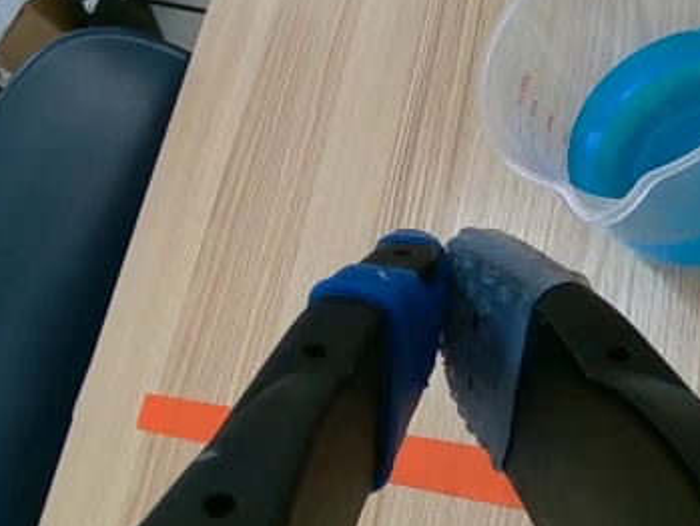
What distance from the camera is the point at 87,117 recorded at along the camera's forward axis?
0.541 m

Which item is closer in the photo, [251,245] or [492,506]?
[492,506]

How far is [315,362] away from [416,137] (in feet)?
0.987

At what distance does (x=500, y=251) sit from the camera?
0.120 meters

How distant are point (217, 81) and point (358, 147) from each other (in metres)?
0.153

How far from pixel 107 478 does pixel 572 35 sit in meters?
0.326

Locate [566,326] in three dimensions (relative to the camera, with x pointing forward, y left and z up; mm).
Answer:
(96, -26, -8)

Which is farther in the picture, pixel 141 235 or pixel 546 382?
pixel 141 235

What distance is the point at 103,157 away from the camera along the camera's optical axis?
1.789ft

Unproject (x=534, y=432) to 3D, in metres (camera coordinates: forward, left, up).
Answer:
(0.102, -0.024, -0.022)

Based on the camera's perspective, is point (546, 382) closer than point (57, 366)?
Yes

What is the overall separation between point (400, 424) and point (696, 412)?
0.045 metres

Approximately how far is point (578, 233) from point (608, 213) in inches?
4.25

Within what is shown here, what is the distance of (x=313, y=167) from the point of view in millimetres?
419

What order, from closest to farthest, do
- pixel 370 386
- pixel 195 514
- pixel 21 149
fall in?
pixel 195 514 < pixel 370 386 < pixel 21 149

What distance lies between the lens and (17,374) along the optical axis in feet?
1.712

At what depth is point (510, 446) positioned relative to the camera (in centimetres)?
11.2

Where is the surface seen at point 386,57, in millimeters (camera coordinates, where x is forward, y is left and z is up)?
(418, -19, 108)

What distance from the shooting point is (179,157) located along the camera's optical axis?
505mm

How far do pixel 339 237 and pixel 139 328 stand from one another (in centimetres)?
14.8

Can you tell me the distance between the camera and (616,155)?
274 mm

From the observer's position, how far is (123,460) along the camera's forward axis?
42.3cm

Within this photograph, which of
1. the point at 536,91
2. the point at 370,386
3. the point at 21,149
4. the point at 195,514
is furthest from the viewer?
the point at 21,149
